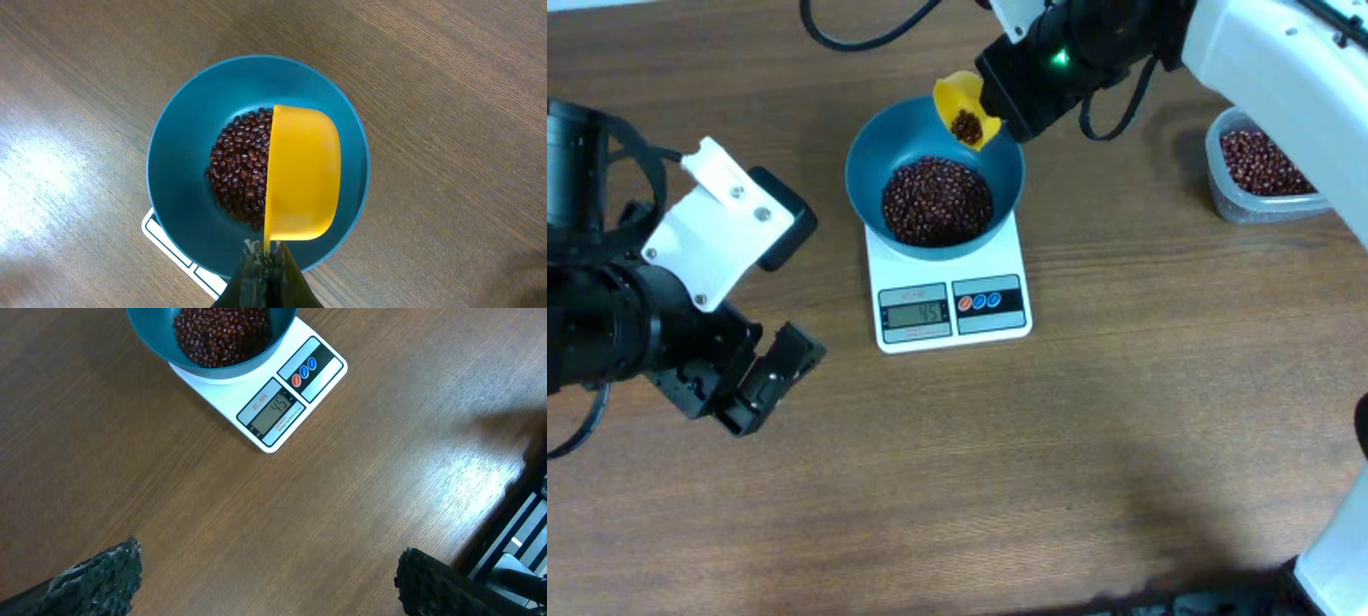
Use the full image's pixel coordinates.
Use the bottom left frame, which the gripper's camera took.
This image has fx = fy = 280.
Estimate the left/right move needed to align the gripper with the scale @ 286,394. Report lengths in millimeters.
right: 15

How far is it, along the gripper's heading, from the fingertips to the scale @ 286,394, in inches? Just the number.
10.5

